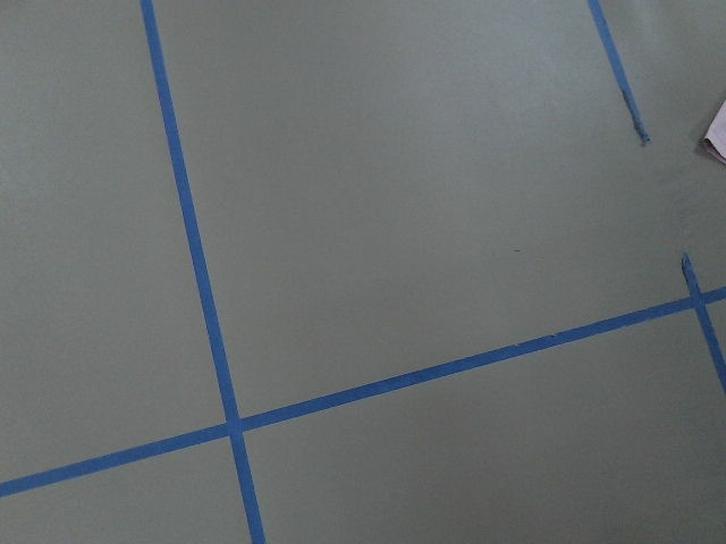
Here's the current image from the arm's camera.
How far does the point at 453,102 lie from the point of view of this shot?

46.7 centimetres

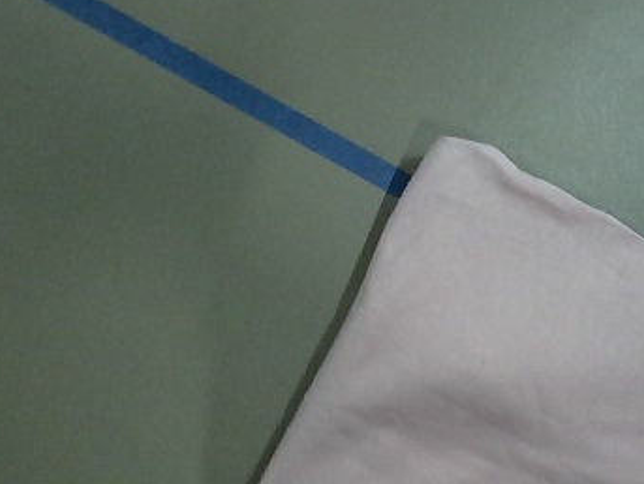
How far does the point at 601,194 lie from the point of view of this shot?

32.5 centimetres

